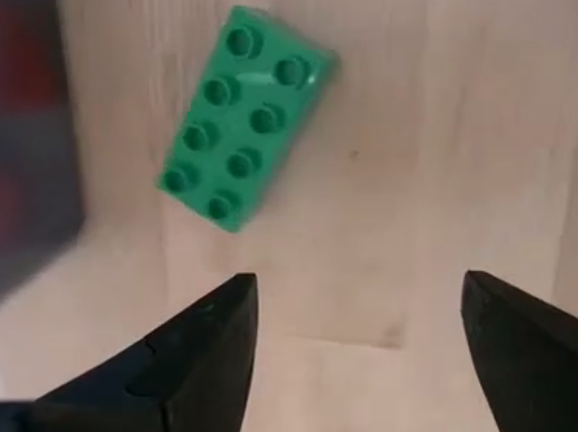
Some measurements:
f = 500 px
Input: Tell me the actual length of the green block at (267, 72). (in cm) Leave out the unit.
Output: 6.2
Input: Am I right that the green block at (267, 72) is wider than 1 centimetre? (Y/N)
Output: Y
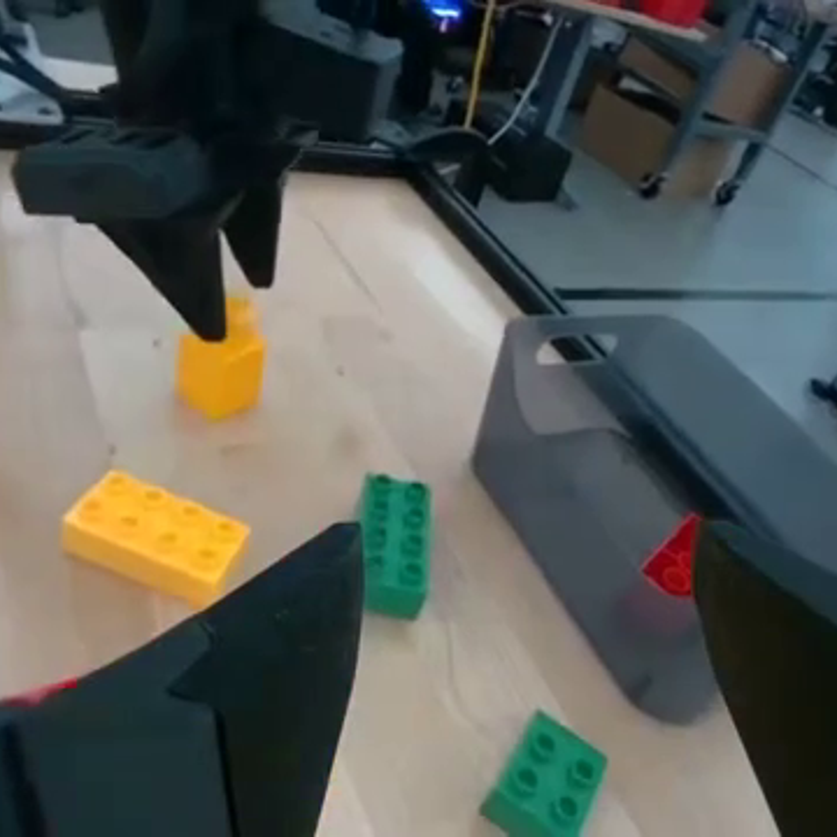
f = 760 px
Input: Tell me the actual length of the yellow brick at (136, 531). (in cm) Leave out the unit.
Output: 6.3
Input: Am I right that the yellow brick at (136, 531) is wider than 1 centimetre? (Y/N)
Output: Y
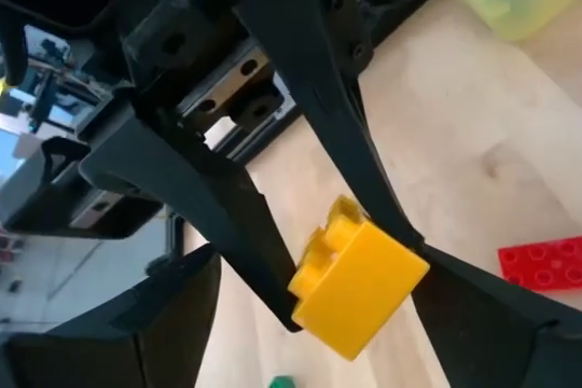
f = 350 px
Input: Am I right that the yellow block at (361, 273) is wider than 5 centimetres? (Y/N)
Output: N
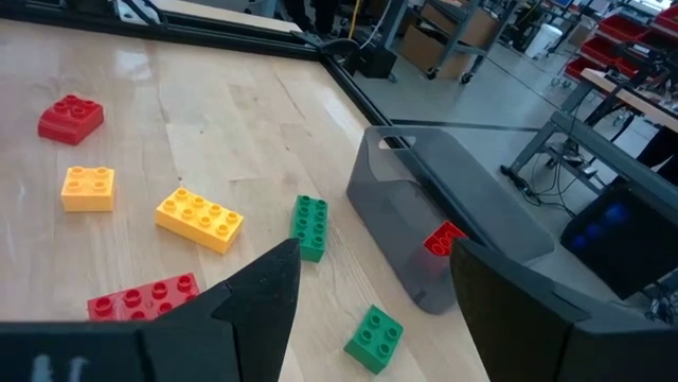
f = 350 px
Input: Am I right that the green studded plastic brick at (371, 346) is wider than 7 centimetres? (Y/N)
Output: N
